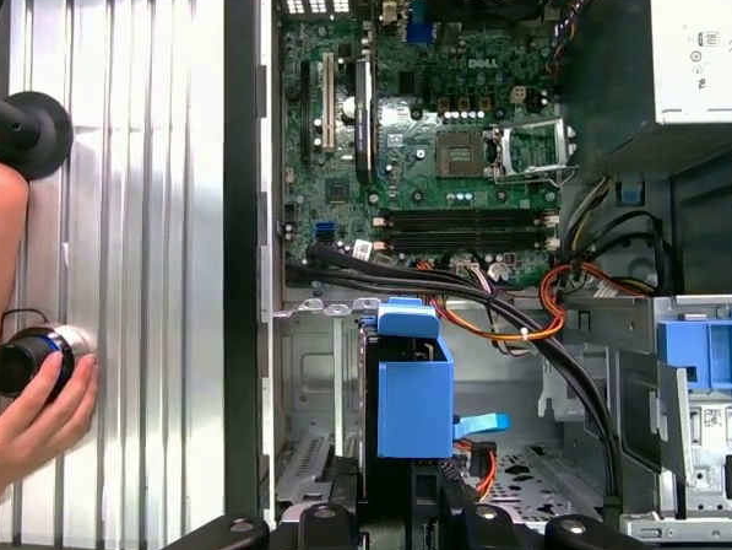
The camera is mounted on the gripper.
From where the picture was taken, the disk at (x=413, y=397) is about 12.5 cm away.
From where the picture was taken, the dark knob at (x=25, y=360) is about 40.4 cm away.
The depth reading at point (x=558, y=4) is 41.3 cm.
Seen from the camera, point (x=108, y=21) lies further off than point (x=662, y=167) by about 8.1 cm.
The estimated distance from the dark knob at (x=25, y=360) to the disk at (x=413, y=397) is 41.1 cm.
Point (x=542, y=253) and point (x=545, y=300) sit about 5.8 cm from each other.
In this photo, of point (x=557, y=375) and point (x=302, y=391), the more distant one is point (x=302, y=391).
